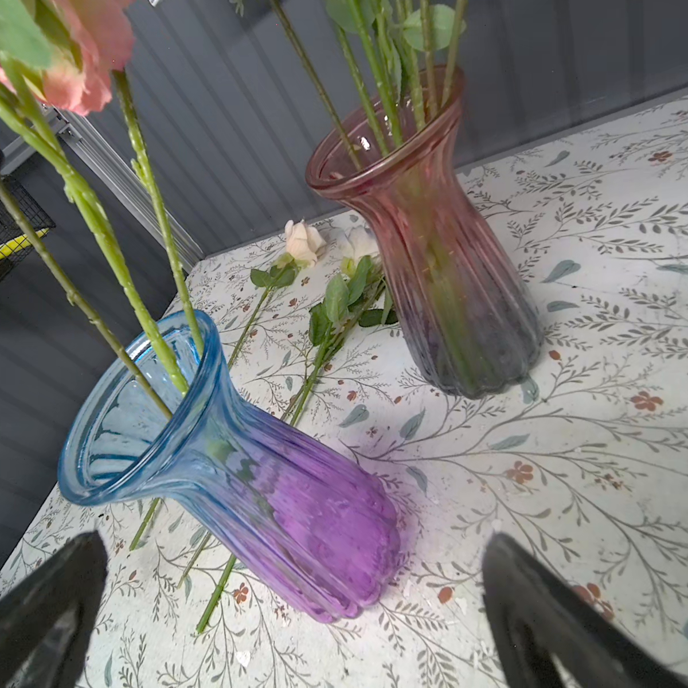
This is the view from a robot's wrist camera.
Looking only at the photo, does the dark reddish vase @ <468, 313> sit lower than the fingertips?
Nope.
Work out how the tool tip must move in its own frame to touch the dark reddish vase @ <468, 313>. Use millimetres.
Shift 124mm to the right, 20mm down and 182mm forward.
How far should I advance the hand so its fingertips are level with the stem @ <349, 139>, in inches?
8.8in.
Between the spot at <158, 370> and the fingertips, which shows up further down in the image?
The fingertips are further down in the image.
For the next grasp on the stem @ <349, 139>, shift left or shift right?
Should be right.
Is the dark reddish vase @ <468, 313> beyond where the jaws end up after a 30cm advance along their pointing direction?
nope
